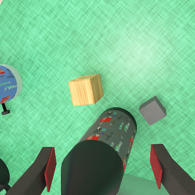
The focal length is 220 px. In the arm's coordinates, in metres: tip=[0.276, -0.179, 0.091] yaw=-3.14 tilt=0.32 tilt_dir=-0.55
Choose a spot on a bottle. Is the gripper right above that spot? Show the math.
Bottle: at (100, 155)
Going straight down, the gripper lands at: (134, 94)
Gap right in the picture ≈ -0.014 m
Gap up in the picture ≈ -0.026 m
Picture right, in the arm's axes = (cos(yaw), sin(yaw)) = (cos(-3.14), sin(-3.14)) = (-1.000, -0.002)
Picture up, in the arm's axes = (-sin(yaw), cos(yaw)) = (0.002, -1.000)
Move = gap right × picture right + gap up × picture up = -0.014 × (-1.000, -0.002) + (-0.026) × (0.002, -1.000) = (0.014, 0.026) m
Goal = tip + move = (0.276, -0.179) + (0.014, 0.026) = (0.290, -0.153) m
Distance to move = √(0.014² + 0.026²) = 0.030 m
Lined up (within 0.02 m)? 0.030 ≥ 0.02, so no
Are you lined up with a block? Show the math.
Block: at (152, 110)
Going straight down, the gripper lands at: (134, 94)
Gap right in the picture ≈ 0.029 m
Gap up in the picture ≈ -0.015 m
Picture right, in the arm's axes = (cos(yaw), sin(yaw)) = (cos(-3.14), sin(-3.14)) = (-1.000, -0.002)
Picture up, in the arm's axes = (-sin(yaw), cos(yaw)) = (0.002, -1.000)
Move = gap right × picture right + gap up × picture up = 0.029 × (-1.000, -0.002) + (-0.015) × (0.002, -1.000) = (-0.029, 0.015) m
Goal = tip + move = (0.276, -0.179) + (-0.029, 0.015) = (0.247, -0.164) m
Distance to move = √((-0.029)² + 0.015²) = 0.033 m
Lined up (within 0.02 m)? 0.033 ≥ 0.02, so no
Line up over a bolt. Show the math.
Bolt: at (5, 109)
Going straight down, the gripper lands at: (134, 94)
Gap right in the picture ≈ -0.234 m
Gap up in the picture ≈ -0.037 m
Picture right, in the arm's axes = (cos(yaw), sin(yaw)) = (cos(-3.14), sin(-3.14)) = (-1.000, -0.002)
Picture up, in the arm's axes = (-sin(yaw), cos(yaw)) = (0.002, -1.000)
Move = gap right × picture right + gap up × picture up = -0.234 × (-1.000, -0.002) + (-0.037) × (0.002, -1.000) = (0.234, 0.037) m
Goal = tip + move = (0.276, -0.179) + (0.234, 0.037) = (0.510, -0.142) m
Distance to move = √(0.234² + 0.037²) = 0.237 m
Lined up before the move (within 0.02 m)? 0.237 ≥ 0.02, so no
